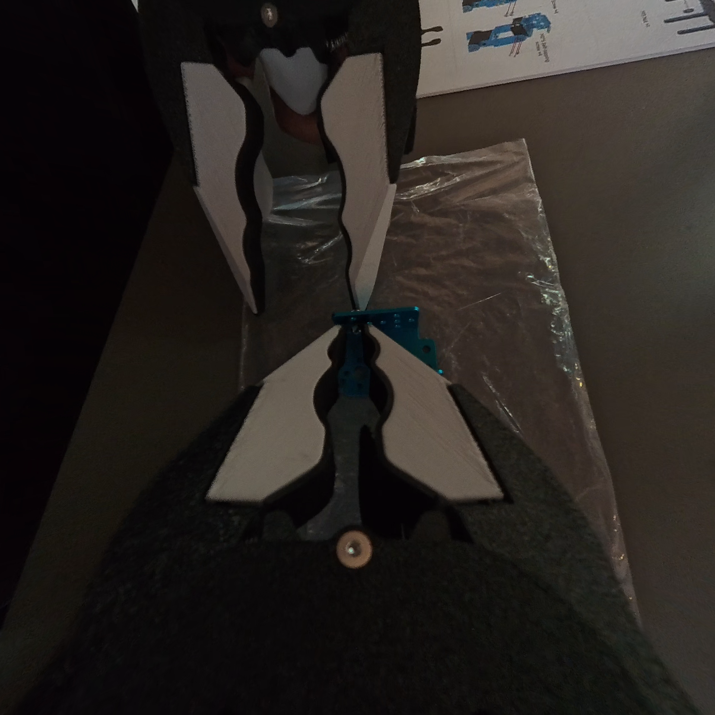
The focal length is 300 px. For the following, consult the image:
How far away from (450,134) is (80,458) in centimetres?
29.8

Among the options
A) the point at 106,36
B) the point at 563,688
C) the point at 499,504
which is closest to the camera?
the point at 563,688

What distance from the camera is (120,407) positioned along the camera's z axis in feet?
0.59

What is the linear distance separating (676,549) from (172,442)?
238 millimetres

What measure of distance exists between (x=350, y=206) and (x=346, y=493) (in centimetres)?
13.3

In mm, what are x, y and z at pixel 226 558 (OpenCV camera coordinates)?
(-22, 34, 50)

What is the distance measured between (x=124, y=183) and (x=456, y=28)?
0.26 metres

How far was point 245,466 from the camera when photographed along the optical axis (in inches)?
2.75

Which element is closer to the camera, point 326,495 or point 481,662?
point 481,662

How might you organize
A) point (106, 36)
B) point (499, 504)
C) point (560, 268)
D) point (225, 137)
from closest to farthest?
point (499, 504), point (225, 137), point (560, 268), point (106, 36)

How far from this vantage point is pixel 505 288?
0.526 ft

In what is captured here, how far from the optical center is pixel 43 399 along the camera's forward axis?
0.17 metres

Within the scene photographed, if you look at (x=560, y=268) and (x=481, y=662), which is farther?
(x=560, y=268)

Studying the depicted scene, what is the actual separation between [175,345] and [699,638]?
0.28 m

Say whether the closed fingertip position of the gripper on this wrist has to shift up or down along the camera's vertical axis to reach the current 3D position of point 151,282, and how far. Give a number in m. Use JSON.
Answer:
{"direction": "up", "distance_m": 0.035}

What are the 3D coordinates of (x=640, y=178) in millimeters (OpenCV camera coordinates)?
(154, -98, 164)

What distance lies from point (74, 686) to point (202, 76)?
0.17 m

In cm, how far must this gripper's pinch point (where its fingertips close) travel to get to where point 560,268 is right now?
11.3

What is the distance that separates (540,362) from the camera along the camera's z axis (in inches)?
5.81

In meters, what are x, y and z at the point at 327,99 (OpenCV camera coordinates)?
(-0.011, -0.098, 0.114)

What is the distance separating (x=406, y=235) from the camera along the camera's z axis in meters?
0.18

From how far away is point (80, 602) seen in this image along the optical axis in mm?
153

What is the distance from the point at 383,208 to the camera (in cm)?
12.9

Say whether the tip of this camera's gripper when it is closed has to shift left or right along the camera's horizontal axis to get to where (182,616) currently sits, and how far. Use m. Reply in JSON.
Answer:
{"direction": "left", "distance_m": 0.025}

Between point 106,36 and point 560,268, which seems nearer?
point 560,268

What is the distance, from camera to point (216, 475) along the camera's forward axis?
0.07m

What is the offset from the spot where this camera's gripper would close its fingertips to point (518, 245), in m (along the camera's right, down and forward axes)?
(0.089, -0.047, 0.013)
